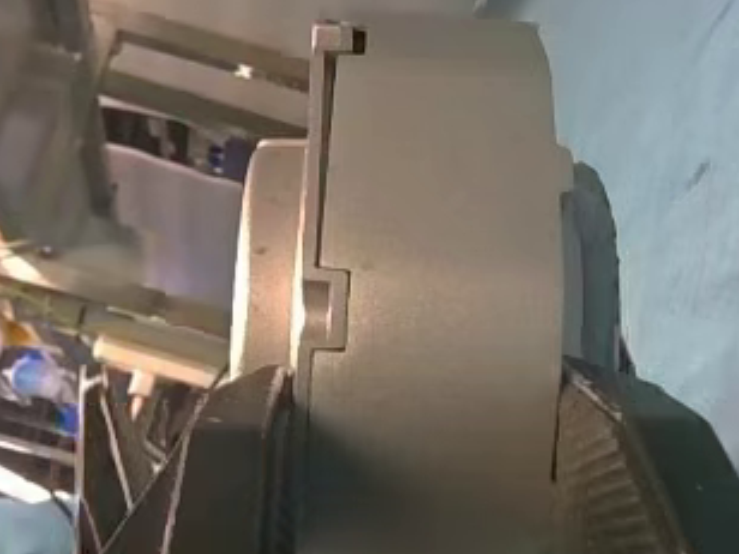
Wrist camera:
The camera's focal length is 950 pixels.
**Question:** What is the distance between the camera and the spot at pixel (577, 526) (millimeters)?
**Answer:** 88

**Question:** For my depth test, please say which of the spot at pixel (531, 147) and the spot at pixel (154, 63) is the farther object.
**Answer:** spot at pixel (154, 63)

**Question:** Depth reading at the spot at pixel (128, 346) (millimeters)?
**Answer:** 993

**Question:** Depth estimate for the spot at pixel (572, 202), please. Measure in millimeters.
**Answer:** 105

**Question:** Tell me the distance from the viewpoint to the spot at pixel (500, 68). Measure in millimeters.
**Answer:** 106

